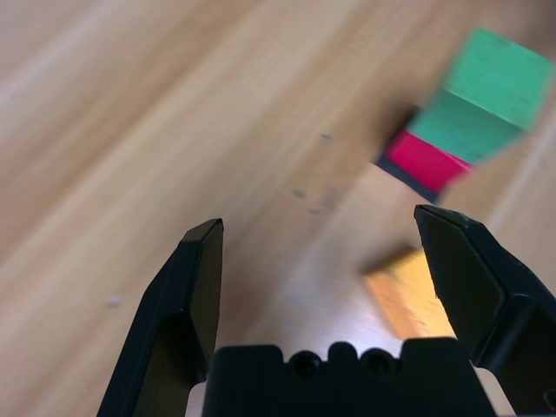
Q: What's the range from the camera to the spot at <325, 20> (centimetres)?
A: 25.1 centimetres
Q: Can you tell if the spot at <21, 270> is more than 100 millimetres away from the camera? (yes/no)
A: yes
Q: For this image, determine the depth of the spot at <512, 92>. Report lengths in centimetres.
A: 14.7 centimetres
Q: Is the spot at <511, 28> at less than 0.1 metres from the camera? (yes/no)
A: no
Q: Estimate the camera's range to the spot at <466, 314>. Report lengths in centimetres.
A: 8.8 centimetres
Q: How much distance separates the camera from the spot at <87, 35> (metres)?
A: 0.237 metres
